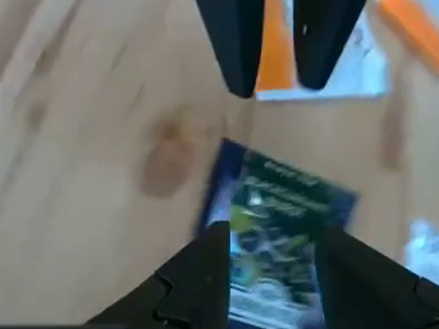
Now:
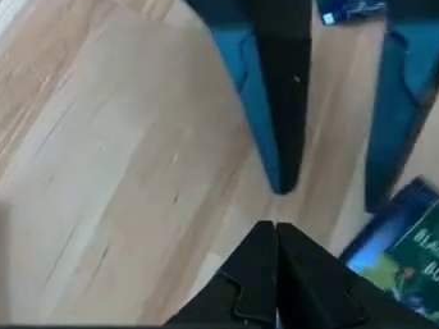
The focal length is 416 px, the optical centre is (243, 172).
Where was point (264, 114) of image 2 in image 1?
moved
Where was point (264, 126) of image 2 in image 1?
moved
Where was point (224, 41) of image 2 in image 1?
moved
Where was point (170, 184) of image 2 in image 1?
out of view
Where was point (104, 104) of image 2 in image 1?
out of view
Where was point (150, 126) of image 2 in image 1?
out of view
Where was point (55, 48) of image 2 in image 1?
out of view
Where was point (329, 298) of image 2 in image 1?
on the gripper
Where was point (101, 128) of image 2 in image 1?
out of view
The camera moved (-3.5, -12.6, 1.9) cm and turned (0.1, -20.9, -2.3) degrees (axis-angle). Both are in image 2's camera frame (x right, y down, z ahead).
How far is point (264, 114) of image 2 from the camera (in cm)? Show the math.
Match in image 1: it moved, so can't triangulate
Estimated depth ≈ 12.9 cm
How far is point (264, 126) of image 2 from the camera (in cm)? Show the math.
Match in image 1: it moved, so can't triangulate
Estimated depth ≈ 13.0 cm
